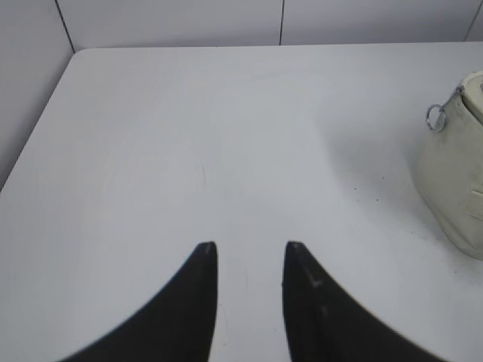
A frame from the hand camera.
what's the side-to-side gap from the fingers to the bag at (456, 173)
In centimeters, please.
20.7 right

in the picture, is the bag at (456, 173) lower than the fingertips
no

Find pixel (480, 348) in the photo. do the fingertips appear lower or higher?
higher

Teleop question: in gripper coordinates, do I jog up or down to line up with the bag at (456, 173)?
down

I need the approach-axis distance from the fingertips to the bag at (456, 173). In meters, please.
0.243

